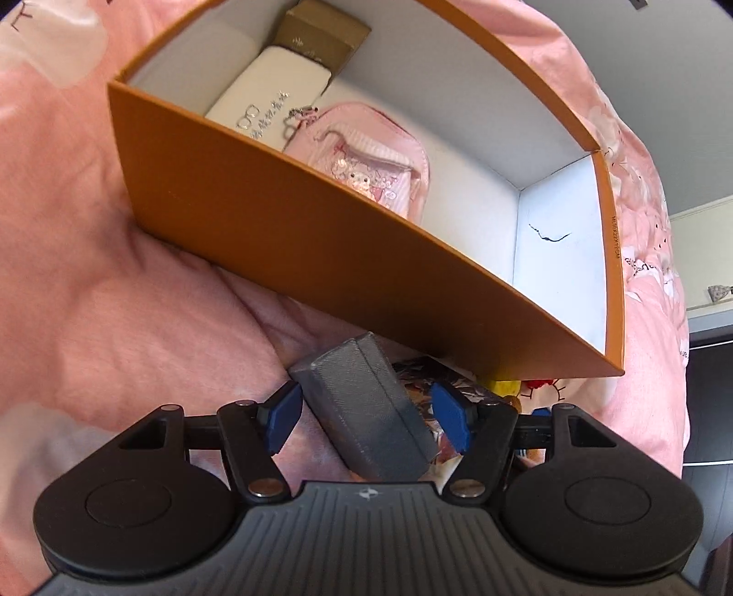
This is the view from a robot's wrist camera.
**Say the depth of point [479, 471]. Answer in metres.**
Seen from the camera, point [479, 471] lies at a depth of 0.066 metres.

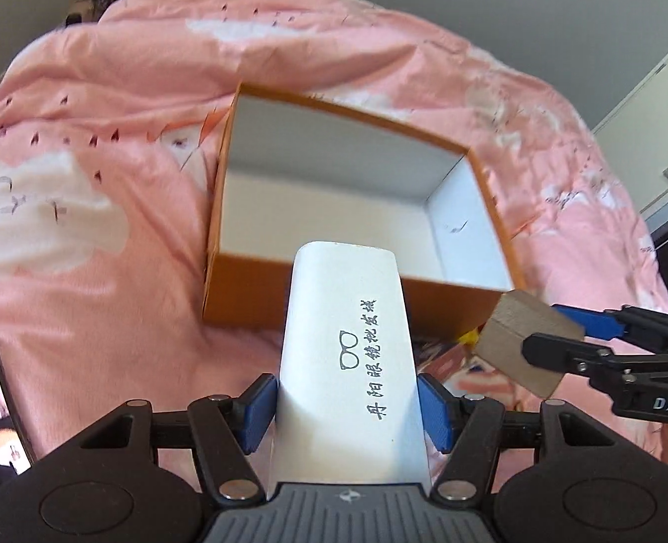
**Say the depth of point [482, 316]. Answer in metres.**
Seen from the camera, point [482, 316] lies at a depth of 0.360 metres.

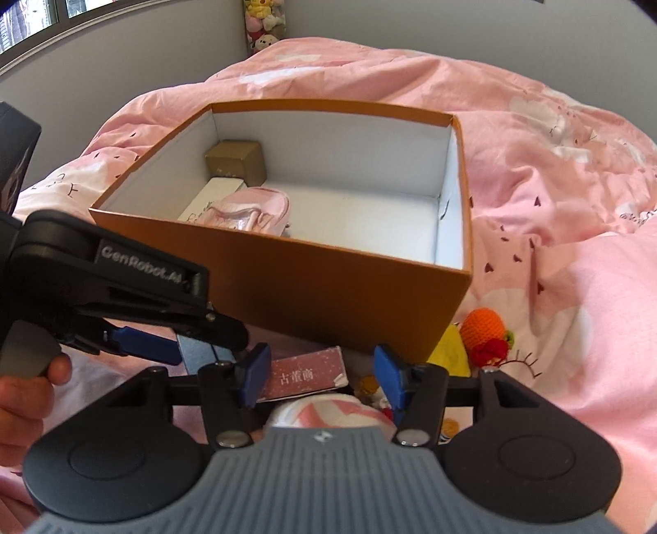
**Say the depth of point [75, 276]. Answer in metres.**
Seen from the camera, point [75, 276] lies at a depth of 0.078 metres.

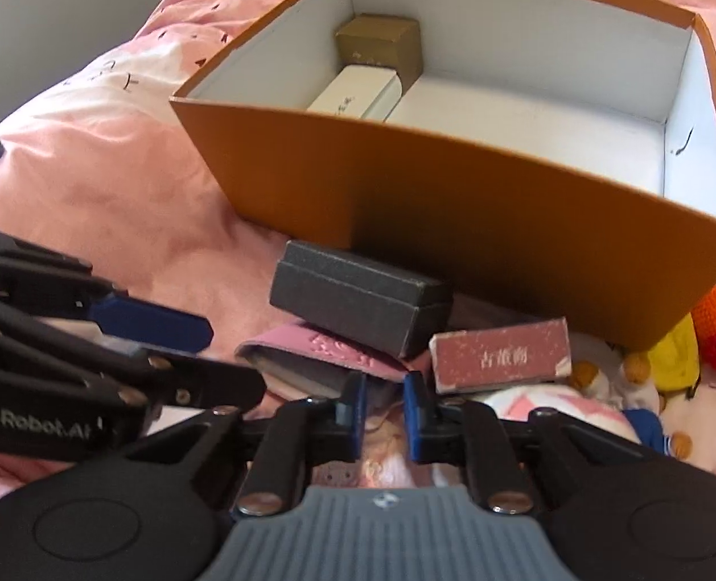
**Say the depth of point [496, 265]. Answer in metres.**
Seen from the camera, point [496, 265] lies at a depth of 0.202 metres.

